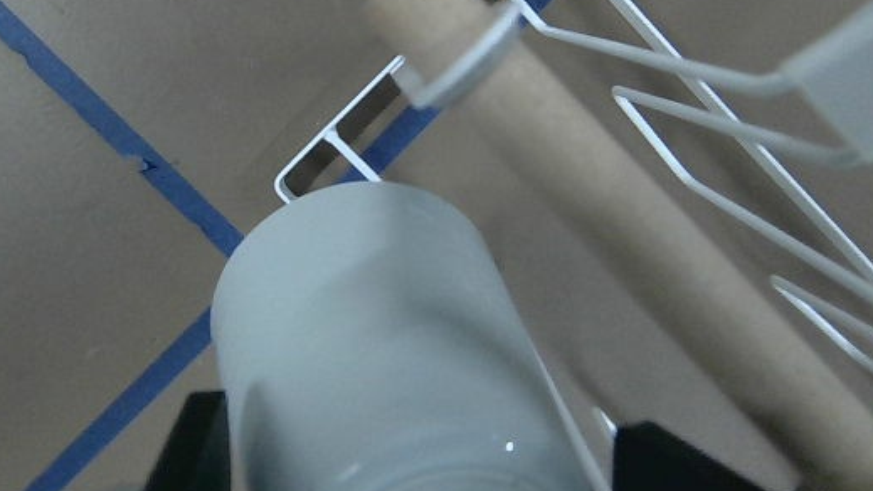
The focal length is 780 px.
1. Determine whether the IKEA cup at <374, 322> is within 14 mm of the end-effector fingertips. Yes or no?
No
